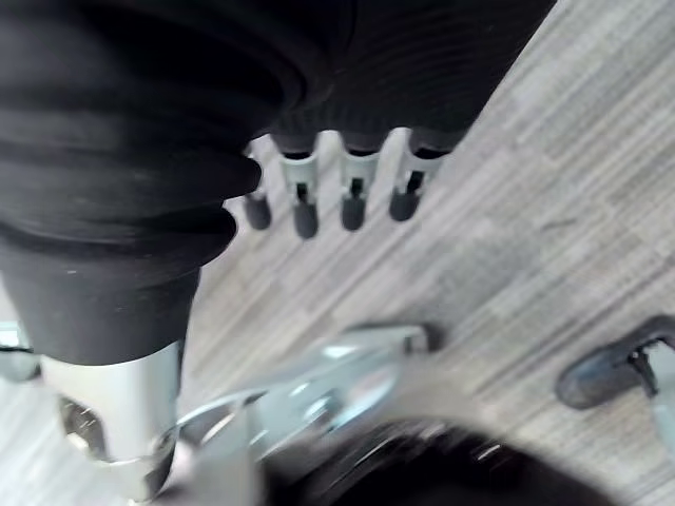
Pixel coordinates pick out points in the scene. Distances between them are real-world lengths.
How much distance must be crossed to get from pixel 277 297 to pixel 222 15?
0.652 meters

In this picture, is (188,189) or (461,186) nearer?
(188,189)

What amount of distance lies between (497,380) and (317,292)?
35.1 cm

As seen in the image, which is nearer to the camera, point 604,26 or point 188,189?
point 188,189

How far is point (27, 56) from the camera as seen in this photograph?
0.055 m

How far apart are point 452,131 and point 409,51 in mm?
58

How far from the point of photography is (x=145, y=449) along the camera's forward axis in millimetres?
188

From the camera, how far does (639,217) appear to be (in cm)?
46.8

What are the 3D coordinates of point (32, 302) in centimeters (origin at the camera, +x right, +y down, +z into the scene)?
(-10.5, 1.3, 11.3)

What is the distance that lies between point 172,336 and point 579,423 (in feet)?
1.999

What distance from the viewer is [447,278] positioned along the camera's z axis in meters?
0.562

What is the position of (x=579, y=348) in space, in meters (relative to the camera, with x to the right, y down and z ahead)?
(0.391, 0.128, 0.491)

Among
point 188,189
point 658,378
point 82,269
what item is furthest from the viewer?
point 658,378

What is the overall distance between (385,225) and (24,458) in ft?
4.431

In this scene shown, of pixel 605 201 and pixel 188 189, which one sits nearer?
pixel 188 189

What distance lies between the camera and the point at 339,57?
0.062 metres

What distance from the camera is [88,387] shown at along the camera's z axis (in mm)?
148

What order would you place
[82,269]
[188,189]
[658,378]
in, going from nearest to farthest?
[188,189], [82,269], [658,378]

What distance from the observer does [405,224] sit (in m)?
0.595

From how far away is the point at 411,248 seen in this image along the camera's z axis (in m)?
0.587

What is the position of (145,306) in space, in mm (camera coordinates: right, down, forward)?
(-70, 16, 123)

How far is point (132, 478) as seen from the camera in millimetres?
203

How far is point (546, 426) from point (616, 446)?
94 millimetres
